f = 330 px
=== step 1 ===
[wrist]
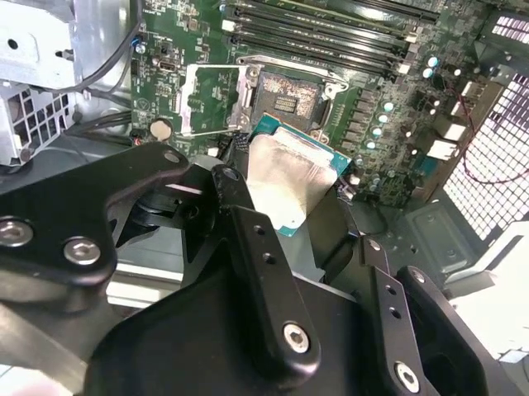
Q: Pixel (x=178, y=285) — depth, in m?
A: 0.234 m or so.
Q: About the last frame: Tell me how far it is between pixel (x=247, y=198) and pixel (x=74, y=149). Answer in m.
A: It comes to 0.301 m.
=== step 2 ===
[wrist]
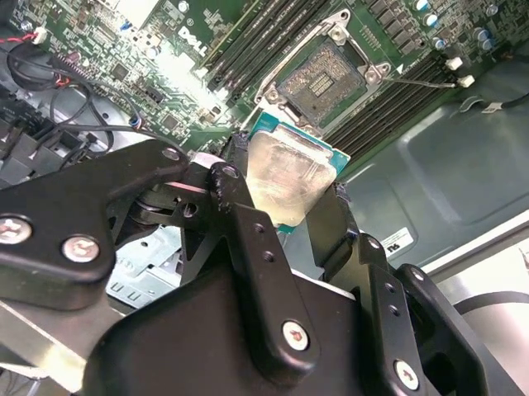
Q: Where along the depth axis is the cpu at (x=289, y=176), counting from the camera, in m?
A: 0.147 m, roughly.
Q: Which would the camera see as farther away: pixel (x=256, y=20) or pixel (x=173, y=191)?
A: My answer is pixel (x=256, y=20).
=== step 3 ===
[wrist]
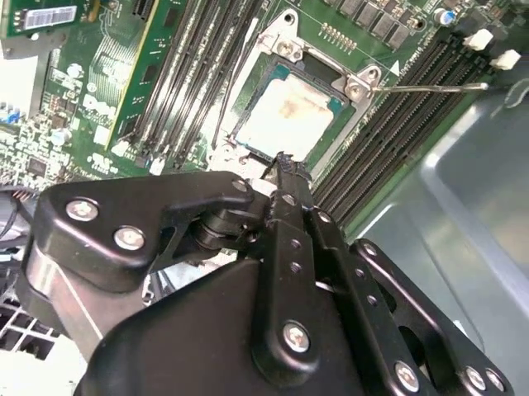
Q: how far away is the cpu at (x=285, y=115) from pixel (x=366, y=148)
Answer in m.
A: They're about 0.058 m apart.
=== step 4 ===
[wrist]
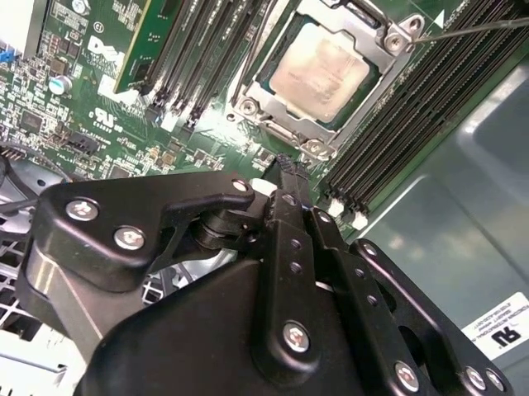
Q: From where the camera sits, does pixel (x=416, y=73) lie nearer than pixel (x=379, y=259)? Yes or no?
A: no
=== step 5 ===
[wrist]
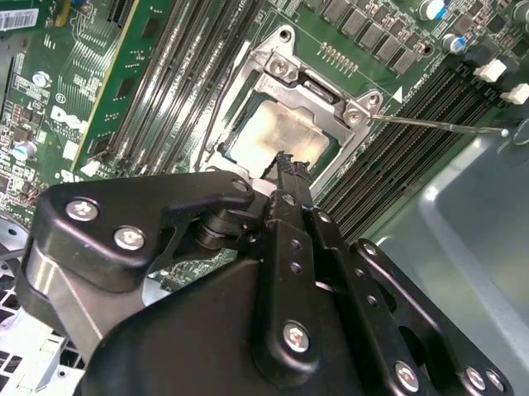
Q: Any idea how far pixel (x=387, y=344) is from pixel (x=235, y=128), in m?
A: Looks like 0.130 m.
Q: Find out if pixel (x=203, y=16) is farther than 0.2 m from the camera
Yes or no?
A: no
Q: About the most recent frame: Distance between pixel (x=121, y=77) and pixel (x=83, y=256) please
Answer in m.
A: ~0.103 m
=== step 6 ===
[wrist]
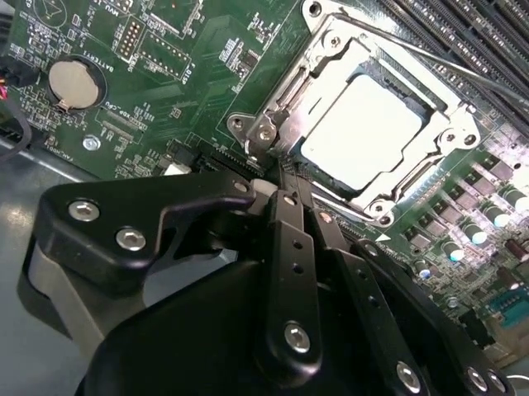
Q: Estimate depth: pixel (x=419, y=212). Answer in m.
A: It's about 0.174 m away.
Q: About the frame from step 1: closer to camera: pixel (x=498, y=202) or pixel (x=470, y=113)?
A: Closer: pixel (x=498, y=202)
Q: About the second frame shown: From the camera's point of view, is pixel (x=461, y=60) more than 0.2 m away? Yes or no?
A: yes
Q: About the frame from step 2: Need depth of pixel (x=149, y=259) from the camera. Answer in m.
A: Roughly 0.295 m from the viewpoint.
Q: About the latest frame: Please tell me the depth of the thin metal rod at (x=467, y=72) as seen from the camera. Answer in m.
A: About 0.136 m from the camera.
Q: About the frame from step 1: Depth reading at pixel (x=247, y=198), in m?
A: Depth: 0.103 m.
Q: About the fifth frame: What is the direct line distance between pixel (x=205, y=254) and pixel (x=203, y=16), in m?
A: Close to 0.109 m.
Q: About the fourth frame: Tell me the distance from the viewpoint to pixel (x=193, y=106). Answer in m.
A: Approximately 0.188 m.
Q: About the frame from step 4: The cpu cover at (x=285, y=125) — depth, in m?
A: The camera is 0.191 m from the cpu cover at (x=285, y=125).
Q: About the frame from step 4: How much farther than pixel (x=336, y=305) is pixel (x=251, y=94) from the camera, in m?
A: 0.094 m, approximately.
